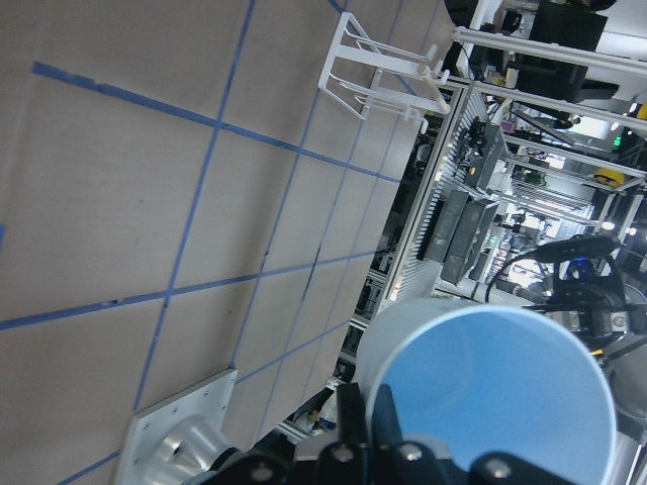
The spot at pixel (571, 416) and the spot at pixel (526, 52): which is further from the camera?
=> the spot at pixel (526, 52)
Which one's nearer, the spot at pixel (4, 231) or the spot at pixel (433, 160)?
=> the spot at pixel (4, 231)
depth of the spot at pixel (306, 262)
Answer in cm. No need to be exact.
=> 105 cm
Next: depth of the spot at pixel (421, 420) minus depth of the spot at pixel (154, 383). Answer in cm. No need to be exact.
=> -48 cm
